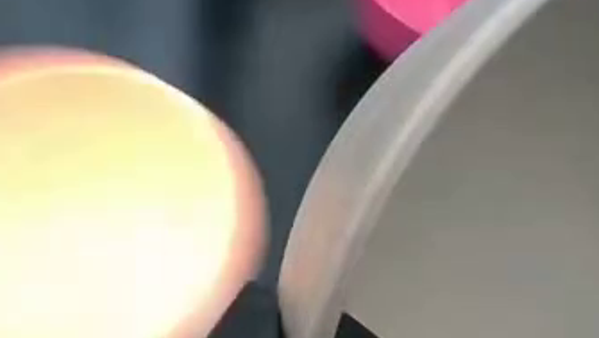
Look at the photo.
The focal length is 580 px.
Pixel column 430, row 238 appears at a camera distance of 11 cm.
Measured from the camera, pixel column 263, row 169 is 43 cm away.
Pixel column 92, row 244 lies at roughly 20 cm from the camera.
